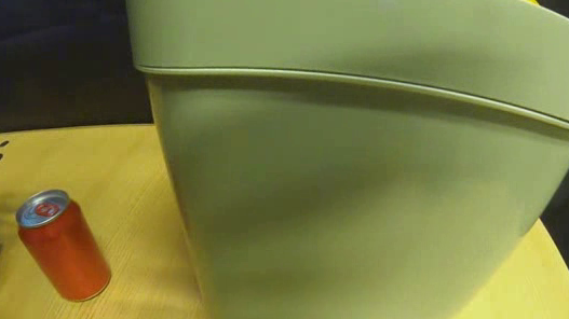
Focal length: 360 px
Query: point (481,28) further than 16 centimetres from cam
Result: no
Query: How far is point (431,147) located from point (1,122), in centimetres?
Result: 82.2 centimetres
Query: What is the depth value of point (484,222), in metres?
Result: 0.125 metres
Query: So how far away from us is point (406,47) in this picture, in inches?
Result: 3.7 inches
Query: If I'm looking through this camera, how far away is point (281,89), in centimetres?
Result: 10.9 centimetres
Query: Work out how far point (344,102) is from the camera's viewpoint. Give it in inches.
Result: 4.2 inches
